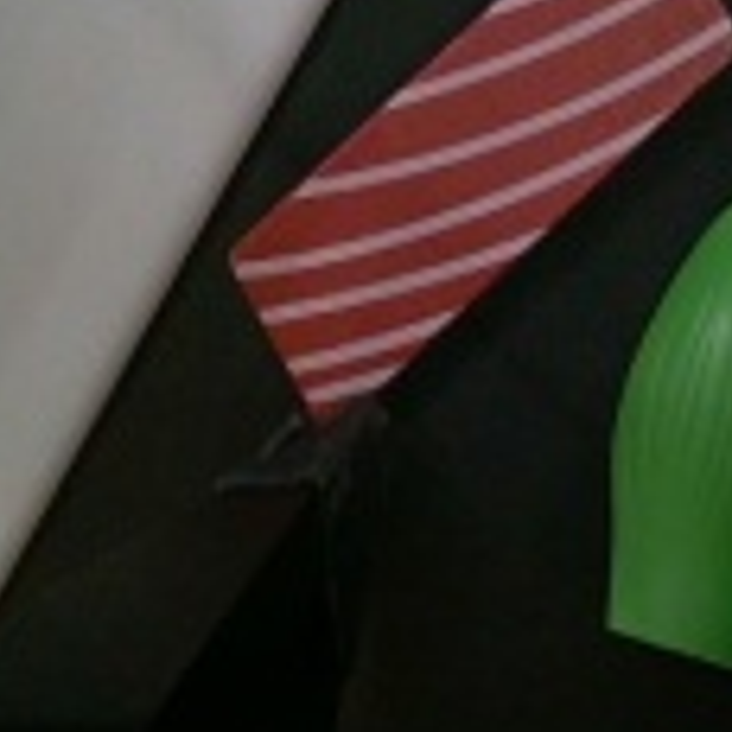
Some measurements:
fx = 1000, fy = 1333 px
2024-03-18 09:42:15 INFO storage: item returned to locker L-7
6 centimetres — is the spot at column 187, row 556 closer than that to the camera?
No.
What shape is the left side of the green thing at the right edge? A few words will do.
Curved, bulging outward
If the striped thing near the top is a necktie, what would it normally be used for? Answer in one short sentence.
A necktie is normally worn around the neck as part of a smart outfit.
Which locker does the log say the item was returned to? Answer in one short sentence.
The item was returned to locker L-7.
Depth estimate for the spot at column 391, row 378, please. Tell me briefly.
Maybe 16.0 centimetres.
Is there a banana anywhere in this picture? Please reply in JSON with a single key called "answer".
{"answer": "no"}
